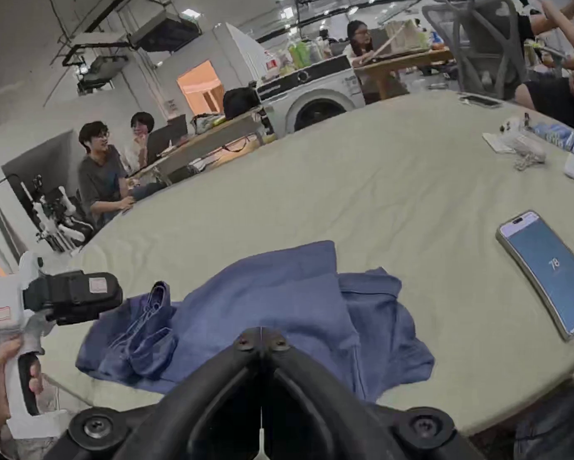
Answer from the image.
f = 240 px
> If I'm looking through this camera, how far away is the surface at column 77, row 233? I need it in m. Answer in a sentence.
In this image, the depth of the surface at column 77, row 233 is roughly 2.21 m.
> hey which is further back, the surface at column 416, row 97 or the surface at column 228, row 218
Answer in a sentence.
Of the pair the surface at column 416, row 97 and the surface at column 228, row 218, the one farther out is the surface at column 416, row 97.
> Find the distance between the surface at column 253, row 60 and the camera. I need it in m. Answer in a sentence.
The surface at column 253, row 60 has a depth from the camera of 5.53 m.
> What's the length of the vector from the surface at column 168, row 166 to the surface at column 416, row 97? I need it in m. Answer in a sentence.
In the real scene, the surface at column 168, row 166 and the surface at column 416, row 97 are separated by 1.52 m, point to point.
> How far is it from the surface at column 253, row 60 over to the surface at column 451, row 261? I need it in m. Answer in a sentence.
The 3D distance between the surface at column 253, row 60 and the surface at column 451, row 261 comes to 7.24 m.
> I'd like the distance from the camera to the surface at column 168, row 166. I need it in m. Answer in a sentence.
In camera coordinates, the surface at column 168, row 166 has a depth of 1.44 m.
> Okay, the surface at column 220, row 27 versus the surface at column 451, row 261: which one's closer to the camera? Answer in a sentence.
Of the surface at column 220, row 27 and the surface at column 451, row 261, nearest the camera position is the surface at column 451, row 261.
